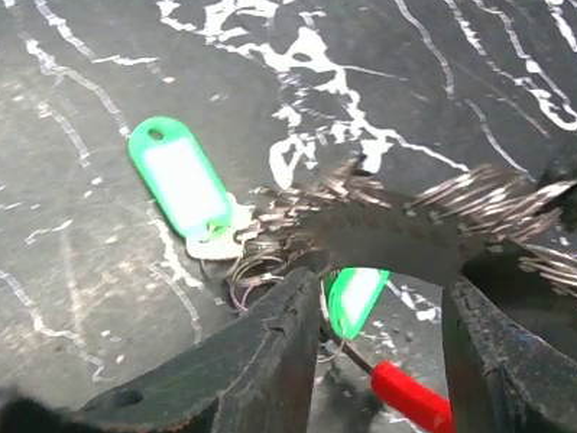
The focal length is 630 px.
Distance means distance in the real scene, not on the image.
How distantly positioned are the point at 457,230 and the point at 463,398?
3.9 centimetres

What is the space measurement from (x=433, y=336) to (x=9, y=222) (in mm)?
152

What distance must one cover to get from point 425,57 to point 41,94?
161 mm

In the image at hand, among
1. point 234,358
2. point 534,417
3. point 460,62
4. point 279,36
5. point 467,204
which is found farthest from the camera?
point 460,62

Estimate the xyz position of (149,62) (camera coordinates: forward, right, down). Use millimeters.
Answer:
(240, -50, -57)

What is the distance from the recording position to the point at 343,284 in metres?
0.223

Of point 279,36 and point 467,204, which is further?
point 279,36

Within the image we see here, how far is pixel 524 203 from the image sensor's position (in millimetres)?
117

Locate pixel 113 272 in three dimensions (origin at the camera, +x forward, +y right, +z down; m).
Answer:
(0.213, -0.055, 0.018)

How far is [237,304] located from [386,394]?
0.193ft

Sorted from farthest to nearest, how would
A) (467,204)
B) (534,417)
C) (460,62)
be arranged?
(460,62) → (467,204) → (534,417)

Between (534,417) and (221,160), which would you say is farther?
(221,160)

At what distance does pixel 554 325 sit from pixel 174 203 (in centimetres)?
13.7

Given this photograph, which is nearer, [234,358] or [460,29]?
[234,358]

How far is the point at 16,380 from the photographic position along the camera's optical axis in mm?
195

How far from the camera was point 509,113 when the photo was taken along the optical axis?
0.290 metres

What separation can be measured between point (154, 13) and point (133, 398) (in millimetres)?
199

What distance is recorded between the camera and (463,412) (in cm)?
10.5

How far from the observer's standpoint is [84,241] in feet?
0.700

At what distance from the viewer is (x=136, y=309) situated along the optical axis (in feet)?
0.693

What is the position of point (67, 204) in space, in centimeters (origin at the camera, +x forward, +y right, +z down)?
(21.5, -7.0, -0.4)

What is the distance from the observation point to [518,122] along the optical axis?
11.40 inches

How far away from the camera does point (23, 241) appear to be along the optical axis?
20.8 centimetres
